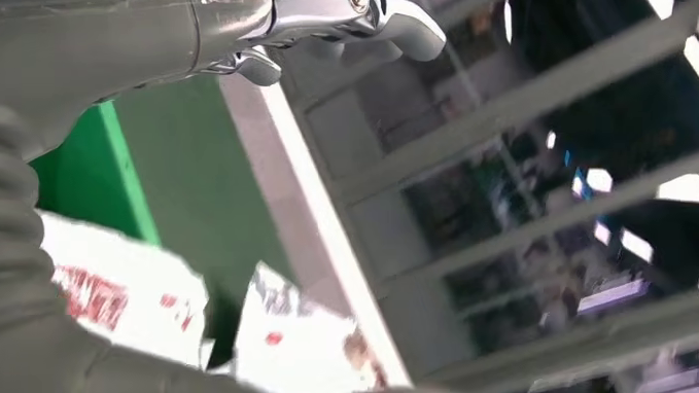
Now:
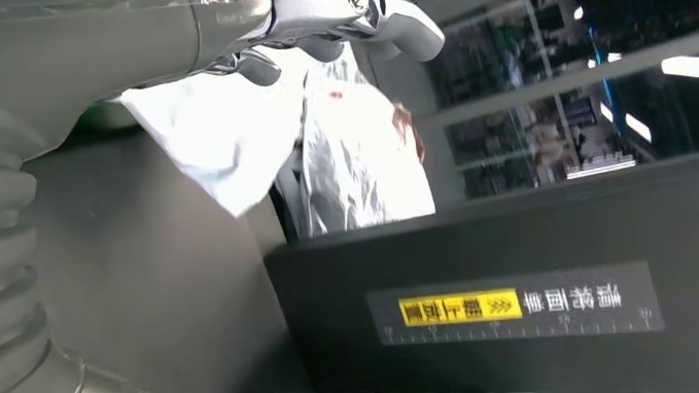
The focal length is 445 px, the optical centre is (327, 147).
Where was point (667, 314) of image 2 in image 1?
out of view
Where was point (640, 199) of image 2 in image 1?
out of view
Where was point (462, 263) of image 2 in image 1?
out of view
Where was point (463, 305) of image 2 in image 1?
out of view
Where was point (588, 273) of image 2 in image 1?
out of view
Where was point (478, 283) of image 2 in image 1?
out of view
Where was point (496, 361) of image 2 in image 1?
out of view
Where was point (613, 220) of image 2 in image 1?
out of view
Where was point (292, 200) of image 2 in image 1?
out of view
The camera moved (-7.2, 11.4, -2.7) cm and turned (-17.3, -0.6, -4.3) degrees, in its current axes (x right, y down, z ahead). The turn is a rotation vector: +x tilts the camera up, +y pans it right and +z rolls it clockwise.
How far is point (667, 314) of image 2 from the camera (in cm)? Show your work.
Match in image 1: out of view, so can't triangulate
Depth: about 28.6 cm
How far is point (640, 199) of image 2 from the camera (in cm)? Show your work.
Match in image 1: out of view, so can't triangulate
Depth: about 28.0 cm
